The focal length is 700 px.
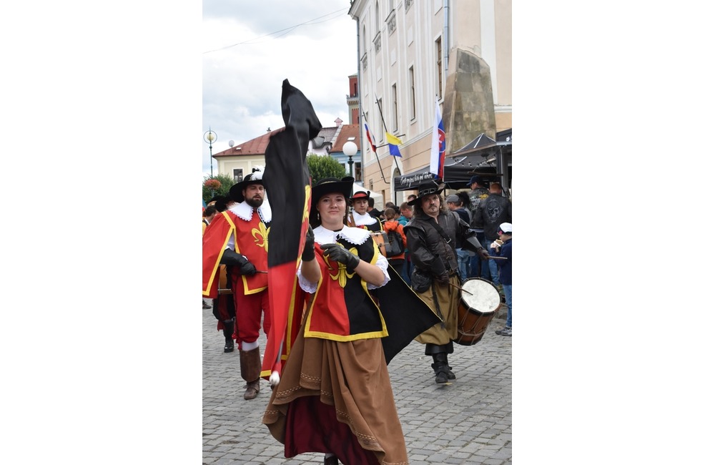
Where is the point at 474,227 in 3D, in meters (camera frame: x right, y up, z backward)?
(1.69, 0.08, -10.09)

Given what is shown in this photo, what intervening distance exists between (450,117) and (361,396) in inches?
501

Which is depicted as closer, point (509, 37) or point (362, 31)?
point (509, 37)

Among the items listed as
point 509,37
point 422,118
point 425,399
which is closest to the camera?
point 425,399

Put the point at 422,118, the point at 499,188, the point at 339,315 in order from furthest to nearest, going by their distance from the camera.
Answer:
the point at 422,118
the point at 499,188
the point at 339,315

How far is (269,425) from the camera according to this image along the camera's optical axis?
3906 mm

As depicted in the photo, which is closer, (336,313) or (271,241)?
(271,241)

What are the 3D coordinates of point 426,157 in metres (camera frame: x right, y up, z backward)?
(1.85, 2.02, -18.70)

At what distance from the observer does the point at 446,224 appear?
661 centimetres

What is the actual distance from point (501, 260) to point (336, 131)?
44224mm

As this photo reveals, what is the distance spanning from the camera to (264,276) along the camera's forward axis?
6.09 metres

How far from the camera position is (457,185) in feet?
40.8

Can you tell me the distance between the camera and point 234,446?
4.68 meters

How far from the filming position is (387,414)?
3.75 metres

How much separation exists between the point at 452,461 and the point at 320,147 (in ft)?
7.30

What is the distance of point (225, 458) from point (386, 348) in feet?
4.18

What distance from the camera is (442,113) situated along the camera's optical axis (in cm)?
1653

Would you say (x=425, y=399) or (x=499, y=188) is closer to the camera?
(x=425, y=399)

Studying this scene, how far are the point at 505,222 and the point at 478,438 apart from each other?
5.25 metres

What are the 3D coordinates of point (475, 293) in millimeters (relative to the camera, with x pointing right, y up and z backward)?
(1048, -545, -6215)

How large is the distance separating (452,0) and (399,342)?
44.1ft

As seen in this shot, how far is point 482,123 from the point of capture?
15445 mm

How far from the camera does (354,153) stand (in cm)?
1495
